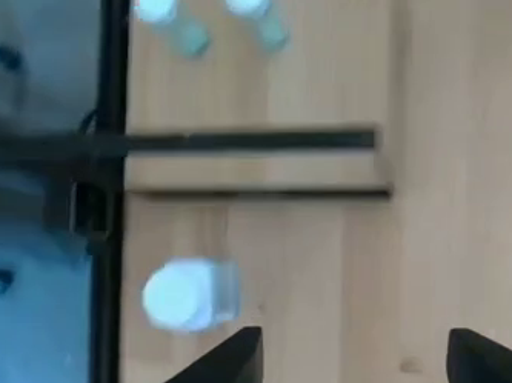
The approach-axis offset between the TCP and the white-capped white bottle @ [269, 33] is 10.6 inches.
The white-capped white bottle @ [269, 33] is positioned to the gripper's left.
